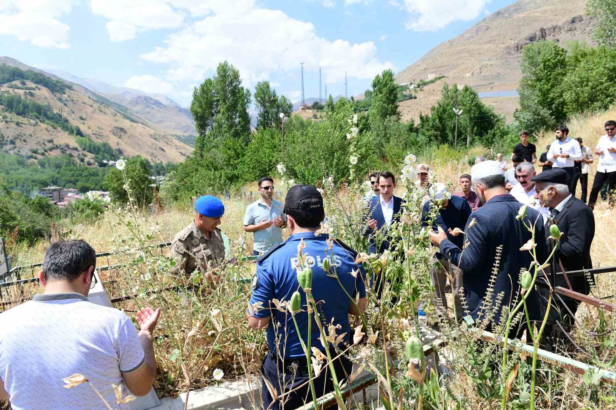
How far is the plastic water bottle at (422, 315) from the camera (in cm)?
235.7
